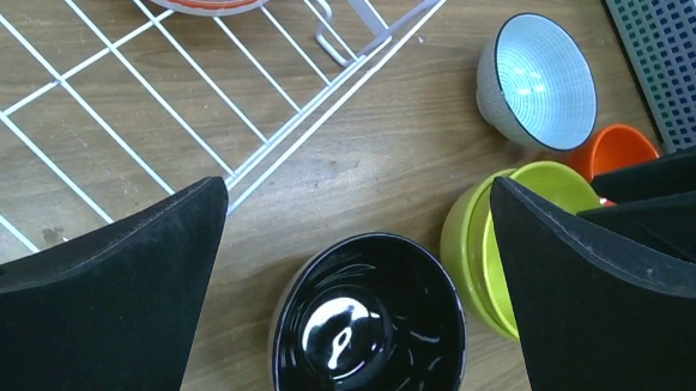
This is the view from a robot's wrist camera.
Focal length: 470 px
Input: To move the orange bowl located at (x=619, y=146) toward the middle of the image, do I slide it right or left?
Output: left
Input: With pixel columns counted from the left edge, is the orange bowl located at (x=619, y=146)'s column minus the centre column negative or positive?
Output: positive
